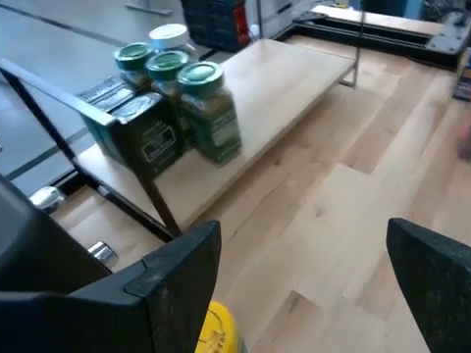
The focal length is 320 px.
what length is the green-lidded jar at (208, 108)
Answer: 11.2 centimetres
I'm curious how wide the green-lidded jar at (208, 108) is.
Answer: 5.1 centimetres
